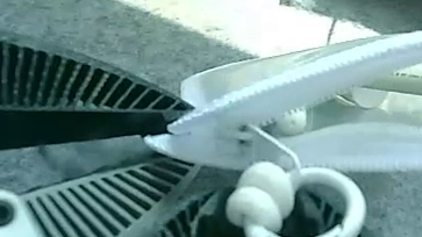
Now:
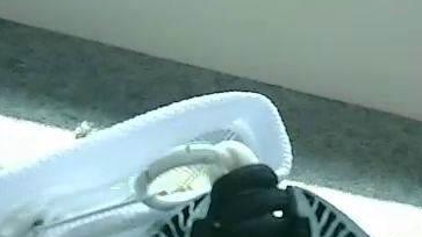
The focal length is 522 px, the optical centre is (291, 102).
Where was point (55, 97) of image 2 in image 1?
out of view
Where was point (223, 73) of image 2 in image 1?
out of view
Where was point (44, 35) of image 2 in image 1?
out of view
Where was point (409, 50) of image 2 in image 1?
out of view
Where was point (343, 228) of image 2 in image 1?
on the gripper
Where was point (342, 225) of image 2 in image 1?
on the gripper
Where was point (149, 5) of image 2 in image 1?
out of view
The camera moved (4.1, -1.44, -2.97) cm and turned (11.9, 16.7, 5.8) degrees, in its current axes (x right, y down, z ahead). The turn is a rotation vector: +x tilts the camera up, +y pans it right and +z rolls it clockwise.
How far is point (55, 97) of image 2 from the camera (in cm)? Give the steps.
Same point in image 1: out of view, so can't triangulate
Depth ~ 44.2 cm
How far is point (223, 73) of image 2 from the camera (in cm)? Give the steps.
Same point in image 1: out of view, so can't triangulate
Depth ~ 52.4 cm
